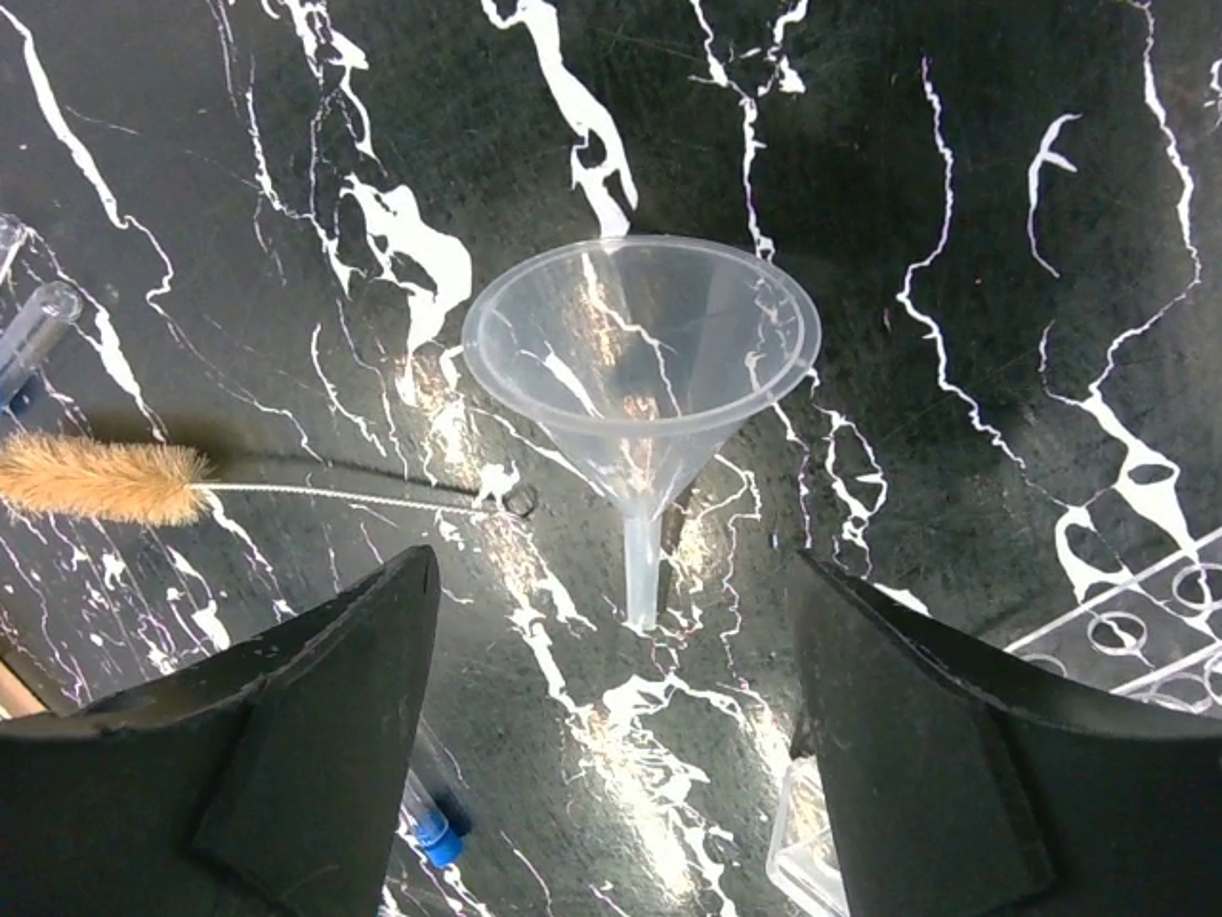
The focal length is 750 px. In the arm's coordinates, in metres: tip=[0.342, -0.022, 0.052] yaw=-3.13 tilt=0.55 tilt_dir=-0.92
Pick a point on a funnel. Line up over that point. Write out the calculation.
Funnel: at (638, 344)
Where the gripper would land: (670, 475)
Error right in the picture ~ -0.008 m
Error up in the picture ~ 0.033 m
Picture right, in the arm's axes = (cos(yaw), sin(yaw)) = (cos(-3.13), sin(-3.13)) = (-1.000, -0.012)
Picture up, in the arm's axes = (-sin(yaw), cos(yaw)) = (0.012, -1.000)
Move = error right * picture right + error up * picture up = -0.008 * (-1.000, -0.012) + 0.033 * (0.012, -1.000) = (0.008, -0.033) m
Target = tip + move = (0.342, -0.022) + (0.008, -0.033) = (0.350, -0.055) m
Length of the move = sqrt(0.008**2 + (-0.033)**2) = 0.034 m
Already lined up (within 0.02 m)? 0.034 >= 0.02, so no
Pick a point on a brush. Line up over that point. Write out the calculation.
Brush: at (62, 476)
Where the gripper would land: (670, 475)
Error right in the picture ~ -0.203 m
Error up in the picture ~ -0.024 m
Picture right, in the arm's axes = (cos(yaw), sin(yaw)) = (cos(-3.13), sin(-3.13)) = (-1.000, -0.012)
Picture up, in the arm's axes = (-sin(yaw), cos(yaw)) = (0.012, -1.000)
Move = error right * picture right + error up * picture up = -0.203 * (-1.000, -0.012) + (-0.024) * (0.012, -1.000) = (0.203, 0.026) m
Target = tip + move = (0.342, -0.022) + (0.203, 0.026) = (0.545, 0.004) m
Length of the move = sqrt(0.203**2 + 0.026**2) = 0.205 m
Already lined up (within 0.02 m)? 0.205 >= 0.02, so no
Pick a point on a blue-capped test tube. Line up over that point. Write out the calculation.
Blue-capped test tube: at (48, 314)
Where the gripper would land: (670, 475)
Error right in the picture ~ -0.196 m
Error up in the picture ~ 0.029 m
Picture right, in the arm's axes = (cos(yaw), sin(yaw)) = (cos(-3.13), sin(-3.13)) = (-1.000, -0.012)
Picture up, in the arm's axes = (-sin(yaw), cos(yaw)) = (0.012, -1.000)
Move = error right * picture right + error up * picture up = -0.196 * (-1.000, -0.012) + 0.029 * (0.012, -1.000) = (0.196, -0.027) m
Target = tip + move = (0.342, -0.022) + (0.196, -0.027) = (0.538, -0.049) m
Length of the move = sqrt(0.196**2 + (-0.027)**2) = 0.198 m
Already lined up (within 0.02 m)? 0.198 >= 0.02, so no
